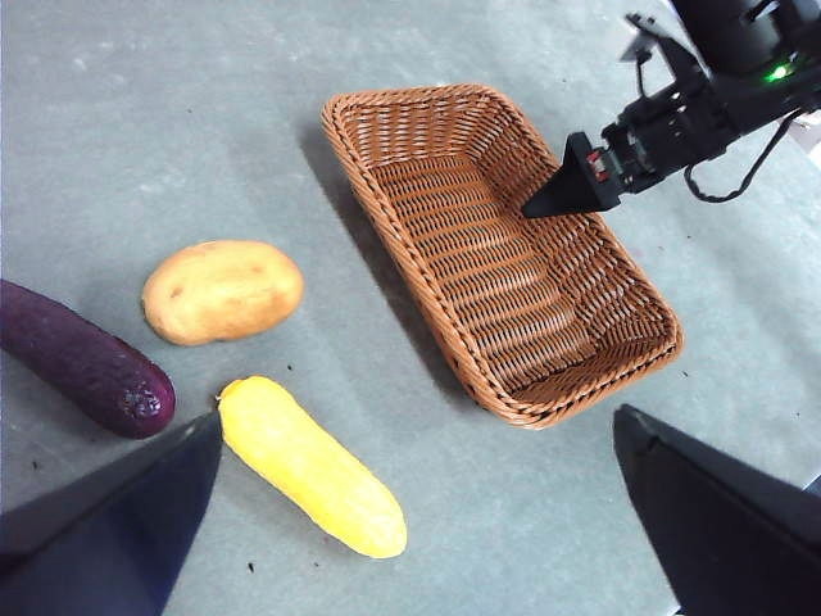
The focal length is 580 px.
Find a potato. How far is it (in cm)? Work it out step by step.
Location: (223, 293)
Opposite edges: (215, 240), (230, 339)
Size in the image = √((230 − 215)² + (339 − 240)²) = 100 px
Real size ≈ 6.2 cm
Distance from the camera = focal length × real size / size in the image = 580 × 6.2 / 100 = 36.0 cm
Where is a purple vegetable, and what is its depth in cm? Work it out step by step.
Location: (85, 363)
Opposite edges: (59, 391), (99, 329)
Size in the image = √((99 − 59)² + (391 − 329)²) = 74 px
Real size ≈ 3.8 cm
Distance from the camera = focal length × real size / size in the image = 580 × 3.8 / 74 = 29.8 cm
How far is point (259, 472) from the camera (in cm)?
33.1
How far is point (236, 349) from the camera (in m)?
0.386
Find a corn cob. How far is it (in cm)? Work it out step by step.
Location: (311, 465)
Opposite edges: (225, 387), (399, 555)
Size in the image = √((399 − 225)² + (555 − 387)²) = 242 px
Real size ≈ 13.7 cm
Distance from the camera = focal length × real size / size in the image = 580 × 13.7 / 242 = 32.8 cm
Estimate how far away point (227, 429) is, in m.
0.327
